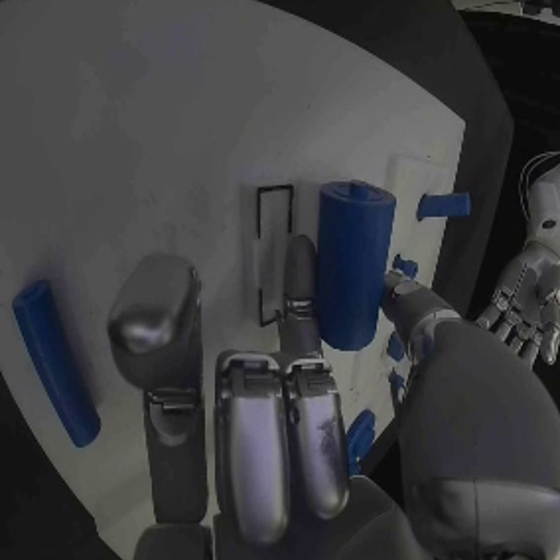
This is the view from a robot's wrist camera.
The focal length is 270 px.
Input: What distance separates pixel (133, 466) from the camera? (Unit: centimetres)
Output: 11.5
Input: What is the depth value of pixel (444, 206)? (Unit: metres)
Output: 0.192
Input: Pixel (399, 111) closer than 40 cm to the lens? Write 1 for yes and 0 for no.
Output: 1
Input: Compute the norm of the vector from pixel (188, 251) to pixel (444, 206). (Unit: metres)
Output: 0.196
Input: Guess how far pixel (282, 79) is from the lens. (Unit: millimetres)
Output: 115
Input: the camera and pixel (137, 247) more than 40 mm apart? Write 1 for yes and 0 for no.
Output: 1
